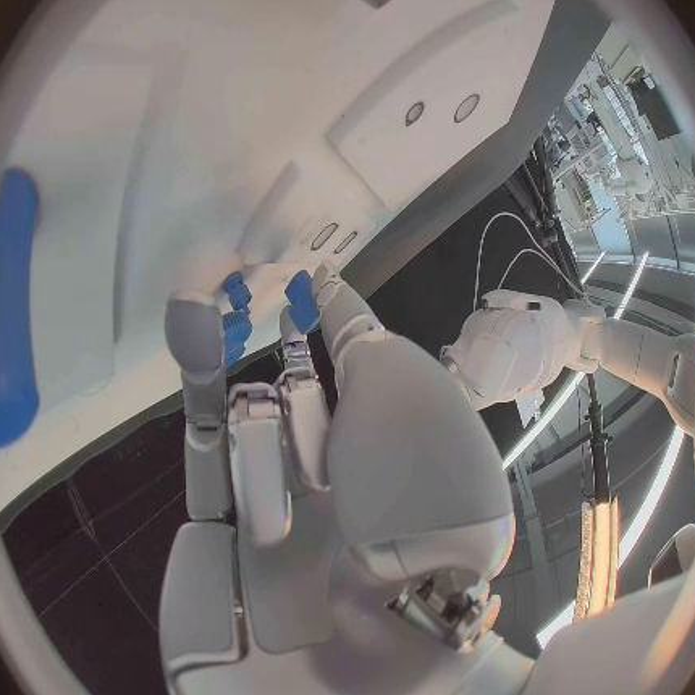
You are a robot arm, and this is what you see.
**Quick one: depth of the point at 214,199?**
Maybe 0.071 m.

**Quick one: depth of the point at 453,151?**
Maybe 0.149 m.

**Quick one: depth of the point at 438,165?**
Maybe 0.161 m.

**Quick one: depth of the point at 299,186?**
Maybe 0.094 m.

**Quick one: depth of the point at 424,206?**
Maybe 0.258 m.

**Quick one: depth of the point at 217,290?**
Maybe 0.123 m.

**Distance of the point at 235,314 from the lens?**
That's 0.123 m.

